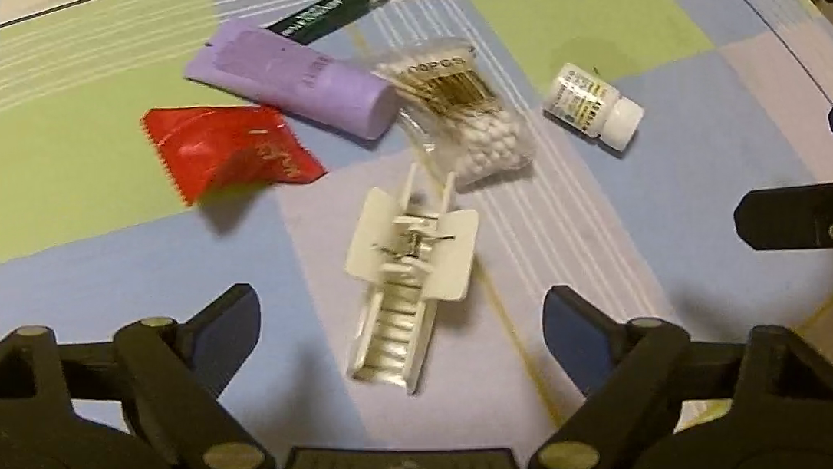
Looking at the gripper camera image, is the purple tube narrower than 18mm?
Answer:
no
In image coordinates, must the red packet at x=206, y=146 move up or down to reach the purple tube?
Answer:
up
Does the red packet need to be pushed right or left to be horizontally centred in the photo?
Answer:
right
